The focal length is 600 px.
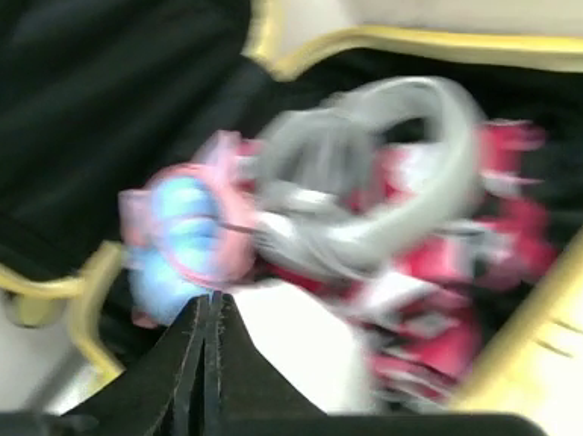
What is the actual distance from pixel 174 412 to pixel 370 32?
580 millimetres

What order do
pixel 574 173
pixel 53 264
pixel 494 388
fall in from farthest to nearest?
pixel 53 264
pixel 574 173
pixel 494 388

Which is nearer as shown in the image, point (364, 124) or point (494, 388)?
point (494, 388)

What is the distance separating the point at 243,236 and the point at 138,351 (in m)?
0.170

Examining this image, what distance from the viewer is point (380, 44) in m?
0.602

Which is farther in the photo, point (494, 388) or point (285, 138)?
point (285, 138)

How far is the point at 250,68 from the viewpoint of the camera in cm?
65.3

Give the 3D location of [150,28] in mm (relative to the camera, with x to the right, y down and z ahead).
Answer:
(-142, -191, 594)

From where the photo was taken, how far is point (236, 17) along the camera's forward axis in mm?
643

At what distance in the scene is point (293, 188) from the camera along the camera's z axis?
0.475m

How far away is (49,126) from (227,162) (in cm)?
19.9

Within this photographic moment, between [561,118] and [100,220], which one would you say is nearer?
[561,118]

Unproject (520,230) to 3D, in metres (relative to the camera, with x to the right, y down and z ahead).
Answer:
(0.162, 0.009, 0.444)

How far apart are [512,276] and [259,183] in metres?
0.208

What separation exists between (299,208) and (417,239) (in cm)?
8.9

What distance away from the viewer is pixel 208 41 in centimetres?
63.1

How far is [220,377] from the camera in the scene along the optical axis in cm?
9.2

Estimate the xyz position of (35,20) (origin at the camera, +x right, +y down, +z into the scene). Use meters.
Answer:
(-0.235, -0.182, 0.532)

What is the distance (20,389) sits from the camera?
0.681 m

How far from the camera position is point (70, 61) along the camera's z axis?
561mm

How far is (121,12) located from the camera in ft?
1.882

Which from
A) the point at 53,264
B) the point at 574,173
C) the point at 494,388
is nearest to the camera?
the point at 494,388

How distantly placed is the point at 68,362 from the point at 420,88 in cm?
48.9
